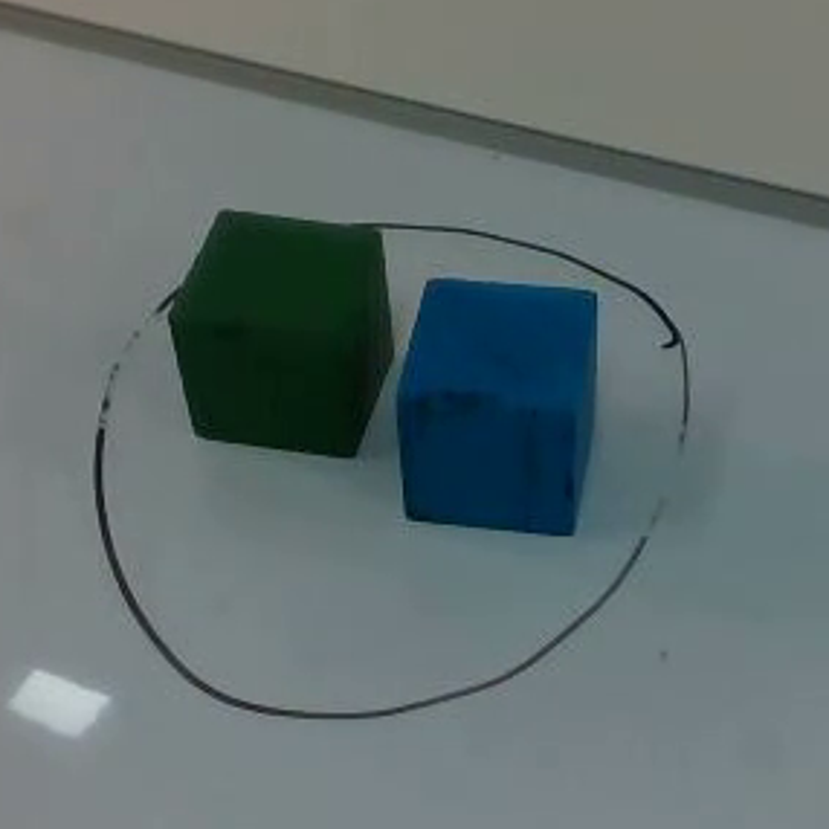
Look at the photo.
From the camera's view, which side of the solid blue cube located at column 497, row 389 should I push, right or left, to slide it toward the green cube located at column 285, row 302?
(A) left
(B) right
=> (B) right
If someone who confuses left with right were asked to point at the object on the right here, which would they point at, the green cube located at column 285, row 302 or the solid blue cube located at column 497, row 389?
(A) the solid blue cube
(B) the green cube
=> (B) the green cube
